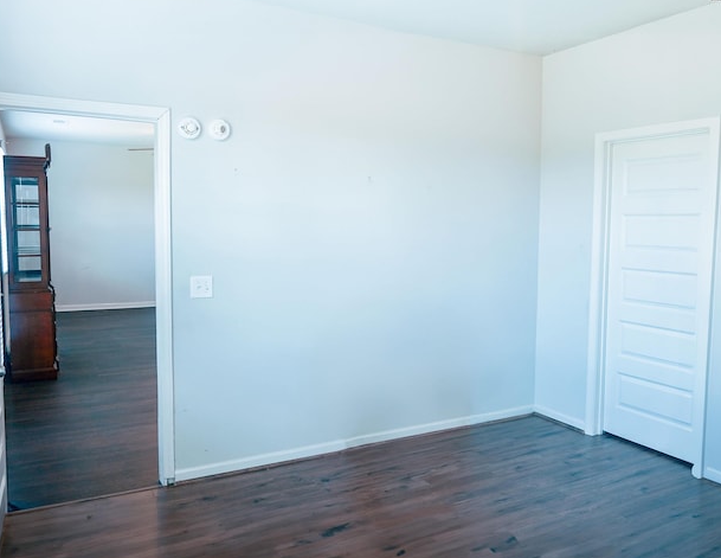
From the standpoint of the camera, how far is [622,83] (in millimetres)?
3904

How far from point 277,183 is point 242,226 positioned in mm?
339

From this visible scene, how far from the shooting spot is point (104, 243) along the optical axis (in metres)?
9.65

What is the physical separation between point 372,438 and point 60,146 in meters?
7.78

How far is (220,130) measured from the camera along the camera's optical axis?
3.31 meters

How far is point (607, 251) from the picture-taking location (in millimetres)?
4102

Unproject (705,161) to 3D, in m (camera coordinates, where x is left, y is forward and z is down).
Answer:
(-2.02, 3.51, -0.69)

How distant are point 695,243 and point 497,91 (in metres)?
1.69

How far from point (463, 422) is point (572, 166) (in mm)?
2013

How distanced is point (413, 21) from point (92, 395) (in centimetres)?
395

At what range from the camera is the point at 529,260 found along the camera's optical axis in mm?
4553

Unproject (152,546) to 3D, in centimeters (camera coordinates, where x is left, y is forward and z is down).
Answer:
(96, 273, 123)

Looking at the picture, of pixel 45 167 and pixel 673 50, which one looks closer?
pixel 673 50

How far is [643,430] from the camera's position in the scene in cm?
397

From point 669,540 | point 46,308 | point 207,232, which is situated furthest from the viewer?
point 46,308

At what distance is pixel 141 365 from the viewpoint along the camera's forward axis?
614cm

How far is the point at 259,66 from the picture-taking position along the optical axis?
11.2ft

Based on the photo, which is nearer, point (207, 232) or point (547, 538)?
point (547, 538)

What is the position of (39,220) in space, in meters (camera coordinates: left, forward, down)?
(3.06, 5.64, -0.55)

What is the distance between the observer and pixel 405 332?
160 inches

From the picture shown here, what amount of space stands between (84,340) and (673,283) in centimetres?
648

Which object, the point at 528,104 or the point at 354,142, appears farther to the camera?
the point at 528,104

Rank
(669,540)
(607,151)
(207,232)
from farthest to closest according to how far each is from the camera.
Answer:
(607,151)
(207,232)
(669,540)
